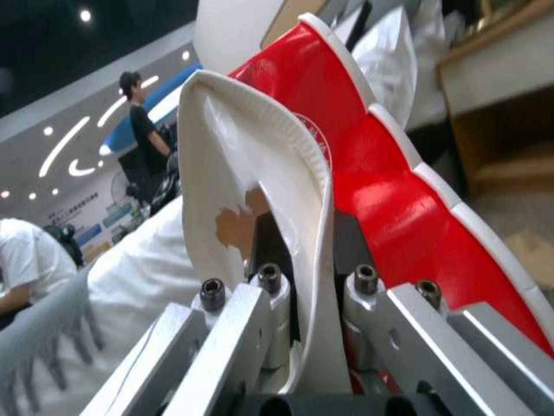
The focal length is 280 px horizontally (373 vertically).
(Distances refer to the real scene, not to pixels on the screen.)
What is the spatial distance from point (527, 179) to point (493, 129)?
229 mm

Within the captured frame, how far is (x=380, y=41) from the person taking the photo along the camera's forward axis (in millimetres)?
884

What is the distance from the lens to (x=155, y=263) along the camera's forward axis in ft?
2.134

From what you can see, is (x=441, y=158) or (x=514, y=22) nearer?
(x=514, y=22)

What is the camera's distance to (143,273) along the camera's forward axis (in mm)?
641

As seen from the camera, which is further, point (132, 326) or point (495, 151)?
point (495, 151)

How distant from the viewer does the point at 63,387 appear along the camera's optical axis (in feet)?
1.912

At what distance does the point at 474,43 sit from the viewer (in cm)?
88.5

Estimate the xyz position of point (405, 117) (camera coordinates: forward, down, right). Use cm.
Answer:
(88.1, -21.2, 40.4)

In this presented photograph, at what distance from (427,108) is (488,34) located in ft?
0.760

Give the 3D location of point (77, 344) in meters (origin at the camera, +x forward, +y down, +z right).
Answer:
(0.594, 0.219, -0.426)

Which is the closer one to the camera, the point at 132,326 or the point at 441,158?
the point at 132,326

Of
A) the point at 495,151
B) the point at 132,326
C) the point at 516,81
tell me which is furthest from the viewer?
the point at 495,151

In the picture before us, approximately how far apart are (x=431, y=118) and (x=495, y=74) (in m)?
0.203

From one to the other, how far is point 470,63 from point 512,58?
11.5cm

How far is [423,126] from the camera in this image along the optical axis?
1.019 m

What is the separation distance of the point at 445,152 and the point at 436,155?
0.142 ft

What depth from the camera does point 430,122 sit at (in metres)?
1.026

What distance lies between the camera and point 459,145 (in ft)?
3.454

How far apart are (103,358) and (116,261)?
6.18 inches

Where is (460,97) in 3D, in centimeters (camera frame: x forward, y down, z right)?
(99.4, -29.1, 65.0)

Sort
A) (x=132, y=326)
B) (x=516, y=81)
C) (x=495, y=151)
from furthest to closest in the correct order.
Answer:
1. (x=495, y=151)
2. (x=516, y=81)
3. (x=132, y=326)

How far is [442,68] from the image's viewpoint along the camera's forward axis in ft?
3.287
